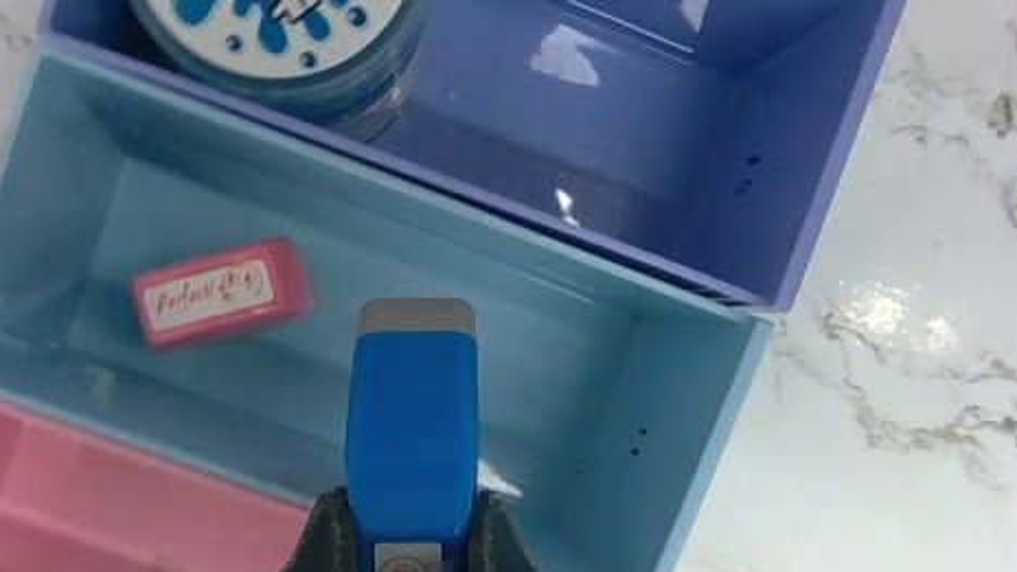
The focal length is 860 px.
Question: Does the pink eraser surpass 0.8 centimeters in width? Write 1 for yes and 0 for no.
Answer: 1

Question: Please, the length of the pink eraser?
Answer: Roughly 4.2 centimeters.

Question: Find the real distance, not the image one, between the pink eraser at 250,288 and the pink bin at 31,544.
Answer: Roughly 12.1 centimeters.

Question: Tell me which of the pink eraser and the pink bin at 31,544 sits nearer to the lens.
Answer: The pink eraser.

